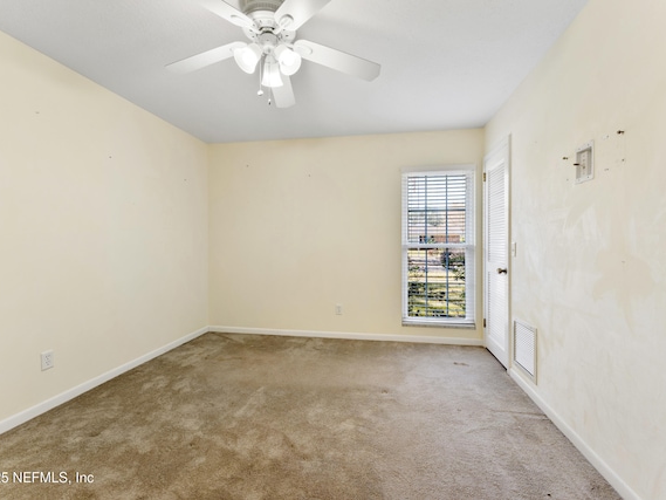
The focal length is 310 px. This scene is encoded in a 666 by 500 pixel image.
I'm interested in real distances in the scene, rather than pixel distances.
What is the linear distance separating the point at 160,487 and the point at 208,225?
3.09 m

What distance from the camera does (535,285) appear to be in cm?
222

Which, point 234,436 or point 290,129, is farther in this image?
point 290,129

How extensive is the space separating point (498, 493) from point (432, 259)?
8.00 feet

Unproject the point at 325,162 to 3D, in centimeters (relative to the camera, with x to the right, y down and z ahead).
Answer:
(-8, -107, 380)

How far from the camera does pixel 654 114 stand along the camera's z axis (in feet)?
3.98

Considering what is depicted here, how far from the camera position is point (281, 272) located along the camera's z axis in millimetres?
3957

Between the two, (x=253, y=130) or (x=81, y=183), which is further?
(x=253, y=130)

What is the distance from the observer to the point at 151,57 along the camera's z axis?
7.18ft

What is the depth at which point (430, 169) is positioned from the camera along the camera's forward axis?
11.6ft

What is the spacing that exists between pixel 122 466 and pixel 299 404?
105cm

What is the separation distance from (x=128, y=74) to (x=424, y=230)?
3.08 meters

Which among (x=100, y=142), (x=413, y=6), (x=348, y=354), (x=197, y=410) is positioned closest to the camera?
(x=413, y=6)

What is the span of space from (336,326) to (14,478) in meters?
2.76

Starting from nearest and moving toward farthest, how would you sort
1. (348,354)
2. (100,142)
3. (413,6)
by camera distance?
(413,6) < (100,142) < (348,354)

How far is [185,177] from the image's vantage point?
12.1 feet

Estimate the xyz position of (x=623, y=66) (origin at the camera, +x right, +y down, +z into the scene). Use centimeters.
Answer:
(131, -83, 138)

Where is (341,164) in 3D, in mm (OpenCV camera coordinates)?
(104, -1029, 3770)

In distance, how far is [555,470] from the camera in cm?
157

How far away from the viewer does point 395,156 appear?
12.0 feet

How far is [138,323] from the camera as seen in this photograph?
3017mm

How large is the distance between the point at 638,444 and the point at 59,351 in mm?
3401

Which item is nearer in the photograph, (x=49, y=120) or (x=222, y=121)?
(x=49, y=120)
